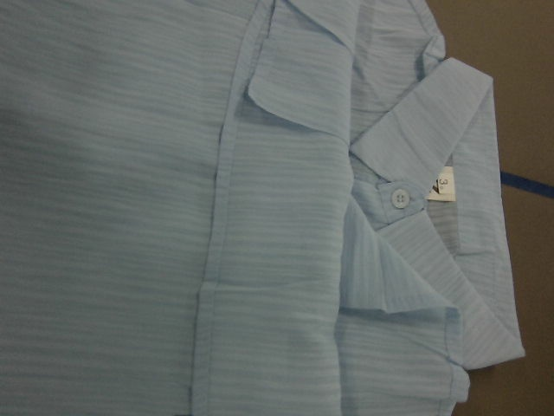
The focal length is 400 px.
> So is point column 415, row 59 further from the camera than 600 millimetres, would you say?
no
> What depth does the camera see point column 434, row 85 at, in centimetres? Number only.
28.6
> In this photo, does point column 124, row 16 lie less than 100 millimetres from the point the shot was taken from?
no
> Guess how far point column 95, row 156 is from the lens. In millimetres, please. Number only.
214
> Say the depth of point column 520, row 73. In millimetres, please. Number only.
321
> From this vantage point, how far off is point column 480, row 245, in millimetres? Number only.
267
